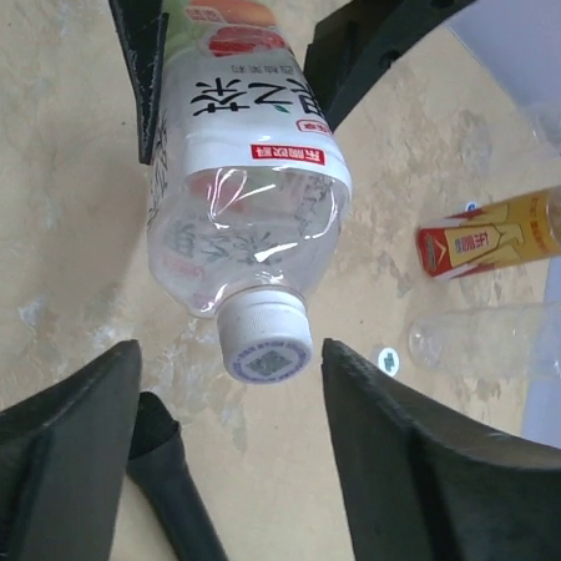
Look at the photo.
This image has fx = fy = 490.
<question>Suppose the white cap at (263, 323) leans over sideways onto the black microphone. Which side of the white cap at (263, 323) should be propped, right or left, camera's view?</question>
<answer>left</answer>
<question>If the bottle at (551, 222) and the black microphone were packed in a box in reverse order from how the photo shows them, which side would the bottle at (551, 222) be on, right or left?</question>
<answer>left</answer>
<question>In a mirror-image copy of the picture, is the bottle at (551, 222) farther right than the white cap at (263, 323)?</question>
<answer>no</answer>
<question>Scrolling through this picture from its upper end, which of the black microphone or the bottle at (551, 222) do you come across first?</question>
<answer>the bottle</answer>
